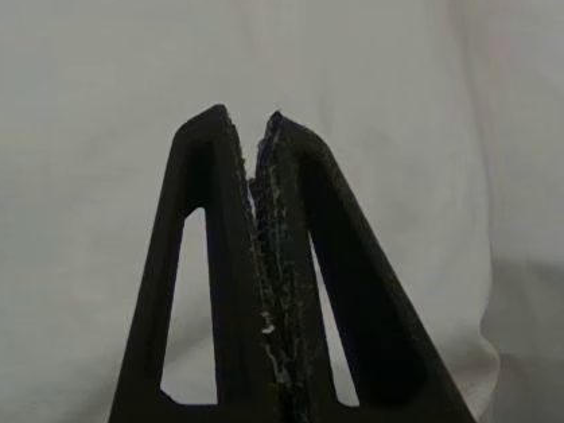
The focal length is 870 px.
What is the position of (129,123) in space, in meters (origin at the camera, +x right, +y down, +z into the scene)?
(-0.068, -0.039, 0.383)

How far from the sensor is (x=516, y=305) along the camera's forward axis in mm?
445

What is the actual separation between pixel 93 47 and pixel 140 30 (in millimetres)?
24

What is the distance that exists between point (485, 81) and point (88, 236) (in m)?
0.252

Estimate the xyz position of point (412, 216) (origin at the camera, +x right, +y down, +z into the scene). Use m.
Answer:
(0.052, 0.002, 0.363)

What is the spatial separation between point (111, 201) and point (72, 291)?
4.2 centimetres

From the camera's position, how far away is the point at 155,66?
39.5cm

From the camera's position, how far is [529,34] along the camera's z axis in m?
0.539

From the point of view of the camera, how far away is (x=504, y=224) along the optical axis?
1.448 ft

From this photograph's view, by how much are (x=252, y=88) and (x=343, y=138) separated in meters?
0.048

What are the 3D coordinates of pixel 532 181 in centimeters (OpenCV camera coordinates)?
(12.5, -1.6, 45.7)

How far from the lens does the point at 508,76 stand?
0.508m

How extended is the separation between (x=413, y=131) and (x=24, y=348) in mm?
189

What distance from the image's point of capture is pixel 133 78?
391mm

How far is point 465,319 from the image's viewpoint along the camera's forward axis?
0.337 metres

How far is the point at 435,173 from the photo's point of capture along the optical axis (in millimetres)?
369

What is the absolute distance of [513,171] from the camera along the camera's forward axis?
460 millimetres
